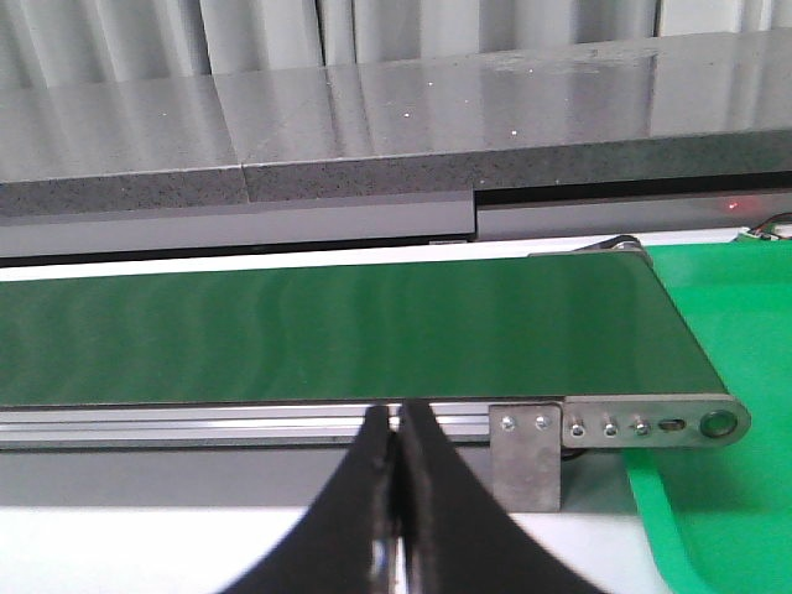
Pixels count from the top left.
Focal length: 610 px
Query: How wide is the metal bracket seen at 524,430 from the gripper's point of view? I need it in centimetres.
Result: I'd say 3.3 centimeters.
